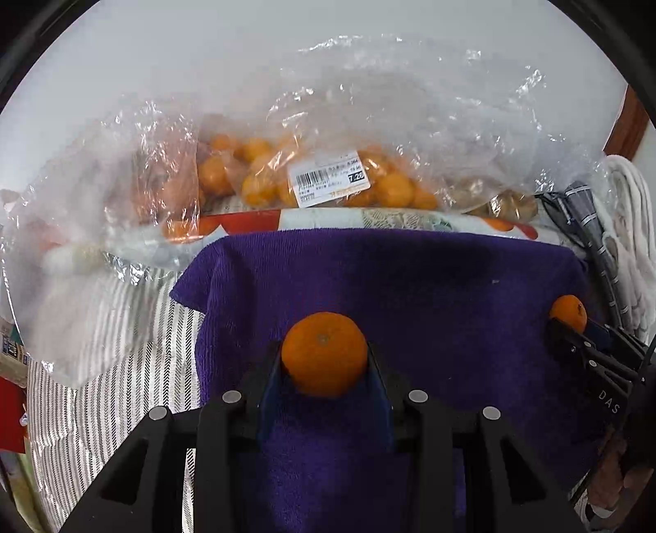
Question: What's the depth to the large orange located at (324, 348), in inches? A rough figure will do.
Answer: 4

Question: With the gripper opened to 2 inches, will the large orange located at (324, 348) fit between the fingers? Answer yes or no.
Answer: Yes.

Question: For this image, determine the depth of the purple terry cloth. Report lengths in inches. A rough figure will do.
Answer: 6

